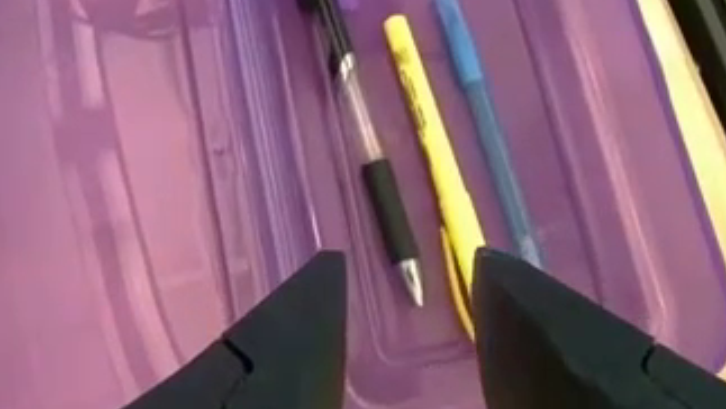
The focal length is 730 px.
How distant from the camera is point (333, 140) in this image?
28.4cm

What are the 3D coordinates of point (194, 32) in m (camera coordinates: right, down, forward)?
(-0.068, -0.069, 0.287)

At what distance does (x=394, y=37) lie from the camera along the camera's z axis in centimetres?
28.7

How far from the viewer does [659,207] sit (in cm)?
29.0

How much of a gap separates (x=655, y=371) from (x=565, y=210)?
0.23 meters

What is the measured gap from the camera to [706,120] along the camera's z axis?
306 mm

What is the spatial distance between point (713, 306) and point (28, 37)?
0.28 m

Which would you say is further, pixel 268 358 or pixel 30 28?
pixel 30 28

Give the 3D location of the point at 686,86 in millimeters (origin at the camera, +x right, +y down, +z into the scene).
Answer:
(135, -50, 309)

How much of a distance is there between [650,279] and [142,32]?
0.719 ft

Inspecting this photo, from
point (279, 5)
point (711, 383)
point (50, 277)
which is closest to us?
point (711, 383)

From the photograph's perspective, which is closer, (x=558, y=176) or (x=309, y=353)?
(x=309, y=353)

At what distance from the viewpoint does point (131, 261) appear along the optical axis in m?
0.27

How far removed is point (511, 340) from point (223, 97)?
8.47 inches

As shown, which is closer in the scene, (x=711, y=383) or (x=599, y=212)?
(x=711, y=383)

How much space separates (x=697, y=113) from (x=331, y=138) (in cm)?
15.3

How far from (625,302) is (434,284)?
0.07 metres

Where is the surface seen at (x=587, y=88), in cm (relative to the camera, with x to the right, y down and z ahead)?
(9.2, -4.8, 30.2)

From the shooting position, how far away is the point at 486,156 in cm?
29.0

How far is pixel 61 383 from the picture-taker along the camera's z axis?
0.25 m

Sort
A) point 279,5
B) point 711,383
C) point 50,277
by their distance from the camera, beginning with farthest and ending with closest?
point 279,5 → point 50,277 → point 711,383

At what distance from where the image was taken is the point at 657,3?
31.7 cm

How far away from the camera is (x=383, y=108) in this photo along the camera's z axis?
28.8 cm
